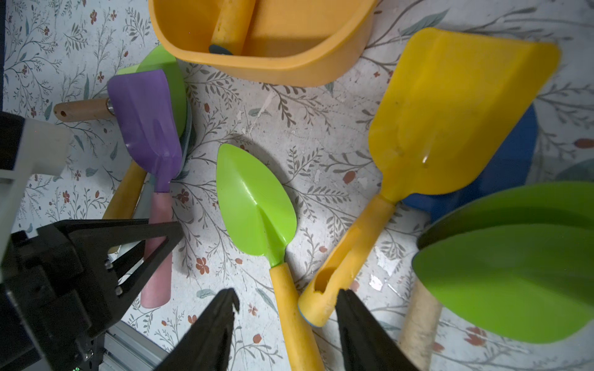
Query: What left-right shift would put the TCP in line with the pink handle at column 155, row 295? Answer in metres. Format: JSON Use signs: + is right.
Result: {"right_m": -0.13}
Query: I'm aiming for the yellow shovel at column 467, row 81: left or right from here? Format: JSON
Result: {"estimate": "right"}
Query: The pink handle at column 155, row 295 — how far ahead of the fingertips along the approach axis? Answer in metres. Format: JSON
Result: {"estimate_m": 0.07}
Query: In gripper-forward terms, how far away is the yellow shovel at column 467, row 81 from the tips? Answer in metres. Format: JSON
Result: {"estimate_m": 0.07}
